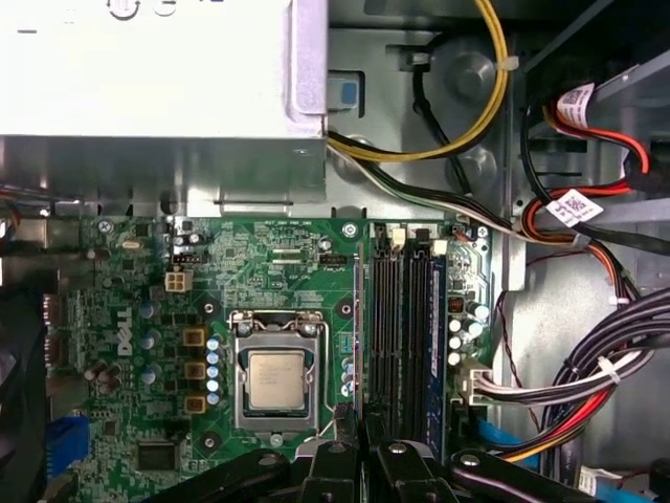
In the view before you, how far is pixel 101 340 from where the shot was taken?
8.95 inches

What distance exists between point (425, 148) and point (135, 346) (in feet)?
0.646

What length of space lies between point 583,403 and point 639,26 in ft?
0.499

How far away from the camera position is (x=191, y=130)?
8.4 cm

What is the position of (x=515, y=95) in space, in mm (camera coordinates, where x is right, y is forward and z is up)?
(103, 234, 92)

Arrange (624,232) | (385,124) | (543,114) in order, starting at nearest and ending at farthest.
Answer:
(624,232), (543,114), (385,124)

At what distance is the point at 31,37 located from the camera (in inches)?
3.23

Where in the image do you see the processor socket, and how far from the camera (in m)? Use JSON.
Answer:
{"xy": [274, 378], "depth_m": 0.223}

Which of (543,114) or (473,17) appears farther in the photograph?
(473,17)

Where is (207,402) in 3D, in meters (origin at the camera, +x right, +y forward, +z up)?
(-0.069, 0.227, -0.080)

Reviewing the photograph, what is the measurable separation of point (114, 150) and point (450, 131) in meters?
0.190

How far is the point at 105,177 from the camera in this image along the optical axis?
0.147m

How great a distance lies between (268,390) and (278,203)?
0.102 metres

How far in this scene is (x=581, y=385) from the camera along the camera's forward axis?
0.587 ft

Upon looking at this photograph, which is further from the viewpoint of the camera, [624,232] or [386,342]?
[386,342]

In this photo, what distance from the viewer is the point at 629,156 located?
16.1cm

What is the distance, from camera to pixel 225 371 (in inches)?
9.02

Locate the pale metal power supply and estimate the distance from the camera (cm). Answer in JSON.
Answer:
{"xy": [158, 73], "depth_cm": 8.3}

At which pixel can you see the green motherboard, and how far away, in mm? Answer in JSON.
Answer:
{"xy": [273, 263], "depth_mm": 228}

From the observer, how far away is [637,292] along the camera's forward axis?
19.3 centimetres
